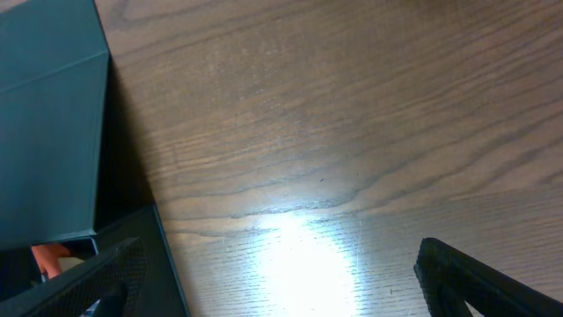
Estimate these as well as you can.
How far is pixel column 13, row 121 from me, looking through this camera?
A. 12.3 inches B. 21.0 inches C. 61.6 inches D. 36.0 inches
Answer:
A
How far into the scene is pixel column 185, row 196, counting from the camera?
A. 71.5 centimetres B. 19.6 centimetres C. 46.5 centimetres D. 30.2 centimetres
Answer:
D
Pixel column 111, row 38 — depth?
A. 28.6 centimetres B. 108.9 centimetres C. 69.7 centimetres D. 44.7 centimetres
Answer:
A
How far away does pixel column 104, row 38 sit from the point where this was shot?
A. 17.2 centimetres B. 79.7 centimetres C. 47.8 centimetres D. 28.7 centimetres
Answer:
D
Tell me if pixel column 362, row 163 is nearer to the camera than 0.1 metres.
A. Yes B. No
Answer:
B
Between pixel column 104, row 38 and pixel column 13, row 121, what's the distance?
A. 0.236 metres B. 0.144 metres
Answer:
B
